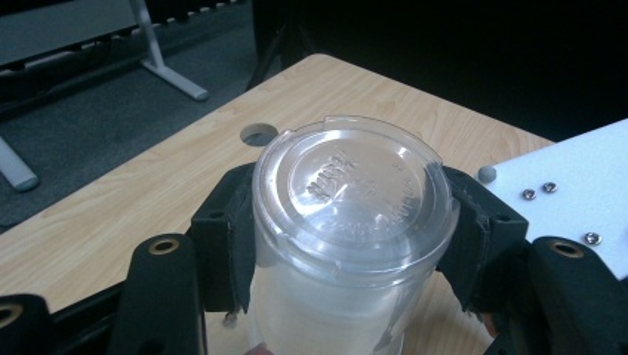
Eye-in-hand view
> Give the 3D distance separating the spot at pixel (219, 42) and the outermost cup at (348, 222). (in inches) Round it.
82
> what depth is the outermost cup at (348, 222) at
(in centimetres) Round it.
8
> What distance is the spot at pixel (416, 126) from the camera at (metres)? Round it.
0.46
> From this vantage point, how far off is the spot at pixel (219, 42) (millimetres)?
1918
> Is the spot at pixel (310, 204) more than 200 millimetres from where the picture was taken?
No.
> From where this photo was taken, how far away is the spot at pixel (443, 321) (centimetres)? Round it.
27
